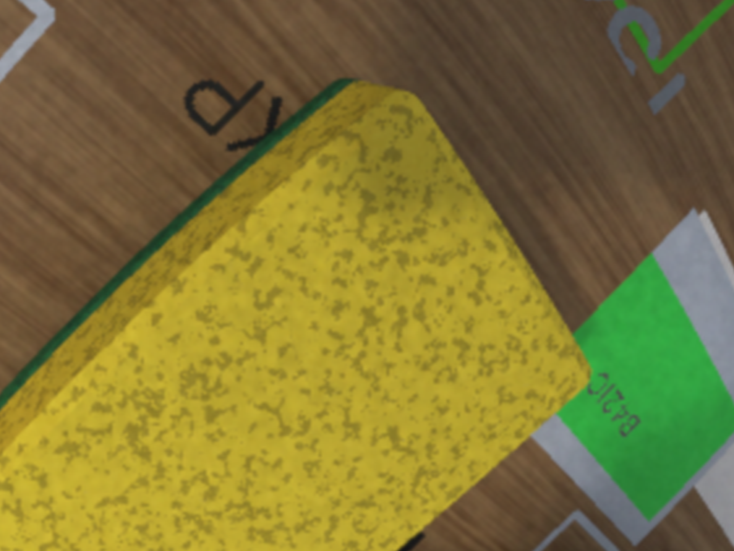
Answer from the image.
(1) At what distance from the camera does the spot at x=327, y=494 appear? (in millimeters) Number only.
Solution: 99
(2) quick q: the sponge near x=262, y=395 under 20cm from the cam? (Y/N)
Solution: Y.
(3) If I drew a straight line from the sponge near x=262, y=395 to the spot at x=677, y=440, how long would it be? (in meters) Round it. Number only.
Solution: 0.11
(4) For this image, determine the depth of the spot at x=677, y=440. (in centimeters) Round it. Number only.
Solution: 16
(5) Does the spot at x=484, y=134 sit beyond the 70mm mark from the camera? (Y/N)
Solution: Y.
